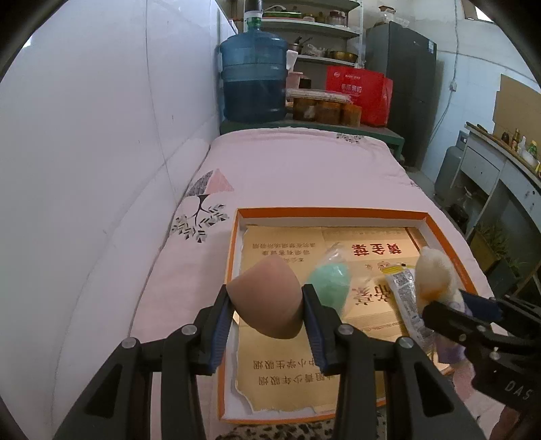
What's the 3D distance the pink quilted bed near column 304, row 162 to the red bag near column 362, row 91?
1) 0.676 meters
2) 0.465 meters
1
depth from camera for the spot at pixel column 311, row 291
1) 0.109 meters
2) 0.066 meters
1
Tell me if the yellow-and-white packet near column 404, row 291 is beyond 0.086 meters from the camera.
1) Yes
2) No
1
Which has the larger distance to the camera, the orange-rimmed box near column 333, row 213 or the red bag near column 362, row 91?
1) the orange-rimmed box
2) the red bag
2
Check if the pink quilted bed near column 304, row 162 is closer to camera than the bear near column 434, row 276.
1) No
2) Yes
1
If I'm looking through this camera, how far away is the tan makeup sponge near column 267, row 301?
1) 0.096 meters
2) 0.174 meters
1
Distance of the spot at pixel column 376, row 136 from the lens?
1) 0.160 meters
2) 0.724 meters
3) 0.340 meters
2
